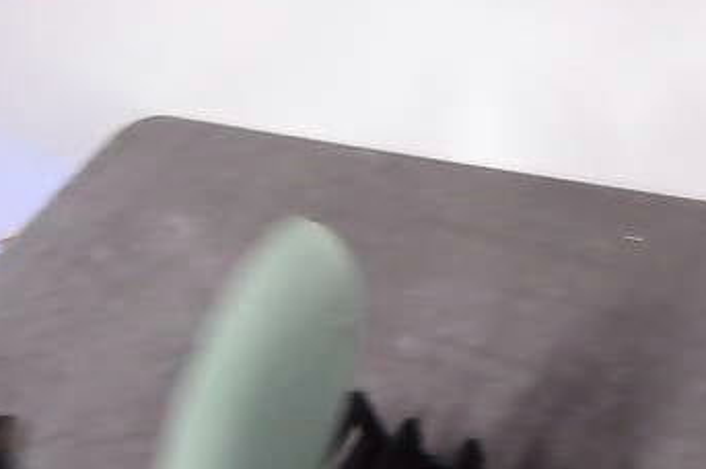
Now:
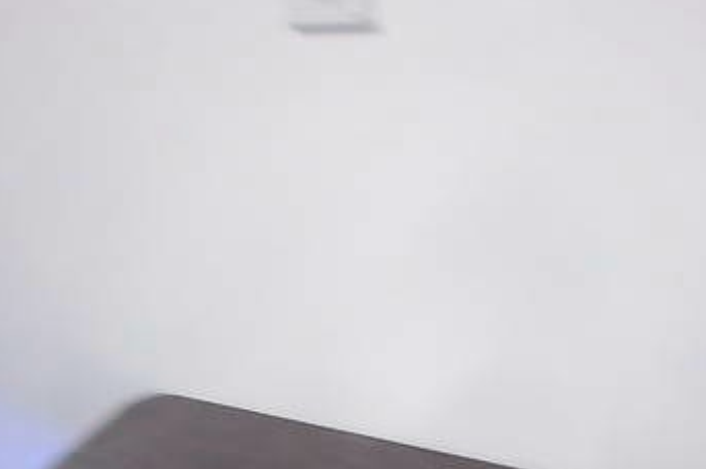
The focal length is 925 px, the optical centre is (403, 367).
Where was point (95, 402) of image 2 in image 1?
[93, 129]
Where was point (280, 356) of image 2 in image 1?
[271, 62]
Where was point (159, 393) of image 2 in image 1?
[155, 116]
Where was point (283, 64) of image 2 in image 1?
out of view
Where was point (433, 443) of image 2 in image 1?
[450, 153]
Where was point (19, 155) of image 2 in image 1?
out of view
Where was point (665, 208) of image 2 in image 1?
out of view
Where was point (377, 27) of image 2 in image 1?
out of view
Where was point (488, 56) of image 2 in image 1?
out of view
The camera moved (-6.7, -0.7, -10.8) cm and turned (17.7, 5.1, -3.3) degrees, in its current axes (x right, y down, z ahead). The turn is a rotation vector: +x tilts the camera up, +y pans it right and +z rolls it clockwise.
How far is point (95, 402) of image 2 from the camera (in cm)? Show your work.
Same point in image 1: (93, 129)
Lens distortion: small
Corrected for the turn = (93, 129) rotated by (-17.7, -5.1, 3.3) degrees = (16, 397)
Parallax in x = 16 − 95 = -79 px
Pixels from centre = 16 − 403 = -387 px
Depth = (focal length × move right − pixels from centre × move ahead) / parallax = (925 × (-6.7) − (-387) × (-10.8)) / (-79) = (-6197.5 − 4179.6) / (-79) = -10377.1 / (-79) = 131.4 cm
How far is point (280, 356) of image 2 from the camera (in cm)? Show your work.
Same point in image 1: (271, 62)
Lens distortion: small
Corrected for the turn = (271, 62) rotated by (-17.7, -5.1, 3.3) degrees = (203, 347)
Parallax in x = 203 − 280 = -77 px
Pixels from centre = 203 − 403 = -200 px
Depth = (focal length × move right − pixels from centre × move ahead) / parallax = (925 × (-6.7) − (-200) × (-10.8)) / (-77) = (-6197.5 − 2160) / (-77) = -8357.5 / (-77) = 108.5 cm
